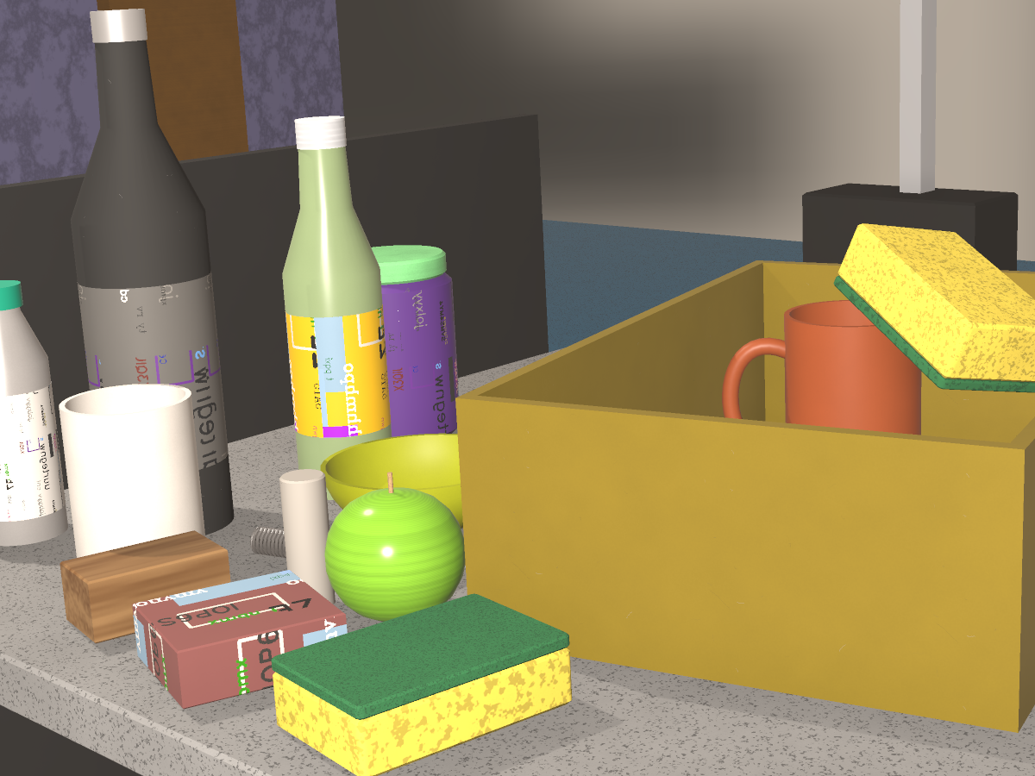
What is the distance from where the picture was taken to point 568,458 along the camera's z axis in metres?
0.763

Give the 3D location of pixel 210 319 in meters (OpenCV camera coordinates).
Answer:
(-0.177, -0.040, 0.979)

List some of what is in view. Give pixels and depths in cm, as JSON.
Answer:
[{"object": "cylinder", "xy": [306, 527], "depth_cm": 84.7}, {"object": "sponge", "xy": [421, 683], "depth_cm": 68.6}]

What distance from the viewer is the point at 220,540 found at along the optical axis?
979 mm

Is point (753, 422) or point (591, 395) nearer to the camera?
point (753, 422)

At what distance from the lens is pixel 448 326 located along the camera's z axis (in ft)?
3.774

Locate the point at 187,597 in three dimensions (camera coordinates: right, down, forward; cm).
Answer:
(-15.8, 10.0, 81.0)

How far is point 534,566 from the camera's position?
30.93 inches

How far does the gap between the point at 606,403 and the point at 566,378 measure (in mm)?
51

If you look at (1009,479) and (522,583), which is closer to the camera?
(1009,479)

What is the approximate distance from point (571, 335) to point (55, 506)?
3912 millimetres

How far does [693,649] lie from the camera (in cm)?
75.4

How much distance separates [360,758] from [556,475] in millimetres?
165

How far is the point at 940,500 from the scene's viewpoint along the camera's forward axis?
681 mm

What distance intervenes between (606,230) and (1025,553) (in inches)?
242.70

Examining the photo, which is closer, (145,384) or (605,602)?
(605,602)

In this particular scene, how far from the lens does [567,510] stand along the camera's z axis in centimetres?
77.0

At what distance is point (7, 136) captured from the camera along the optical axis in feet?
15.806
